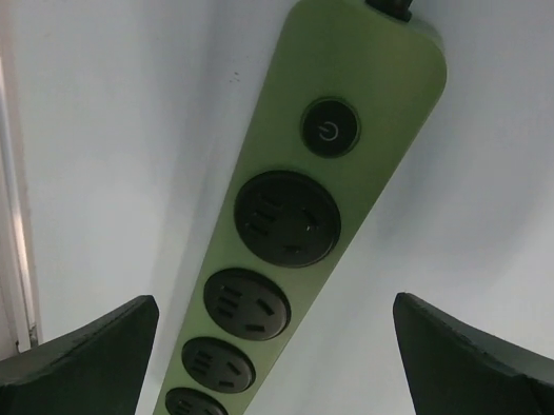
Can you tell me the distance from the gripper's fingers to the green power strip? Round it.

I estimate 8 centimetres.

